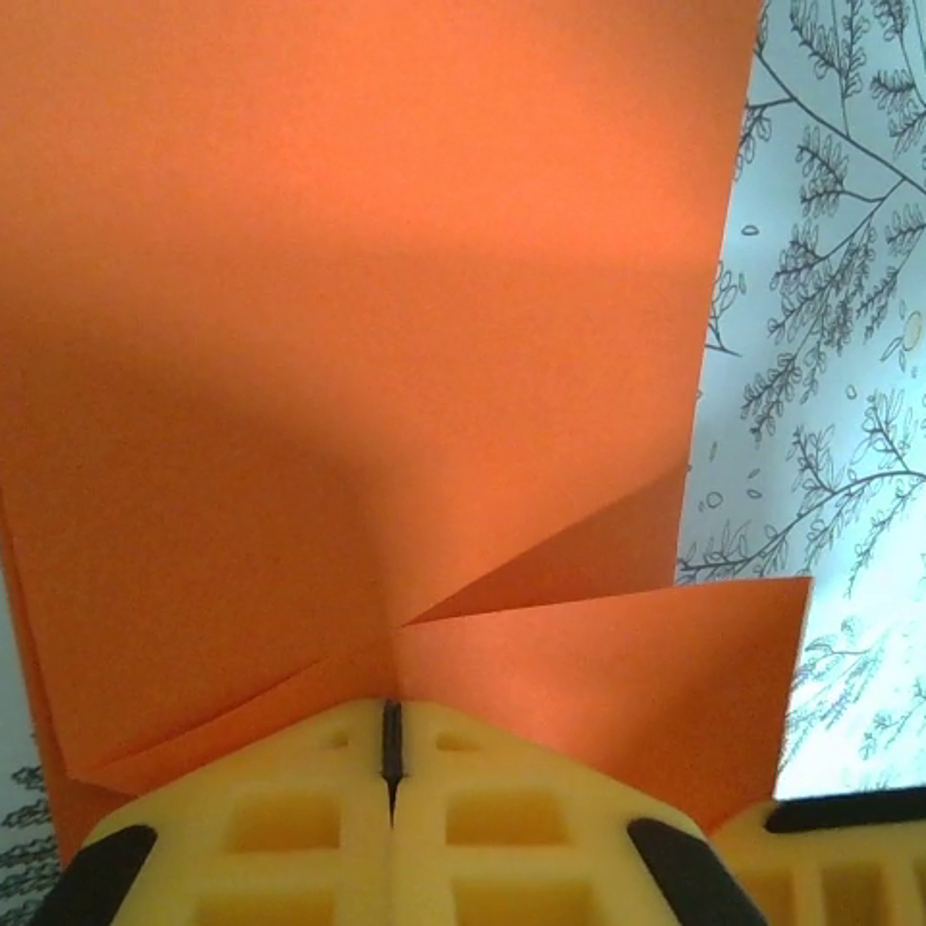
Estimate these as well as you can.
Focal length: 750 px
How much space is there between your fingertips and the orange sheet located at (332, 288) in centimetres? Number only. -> 5.6
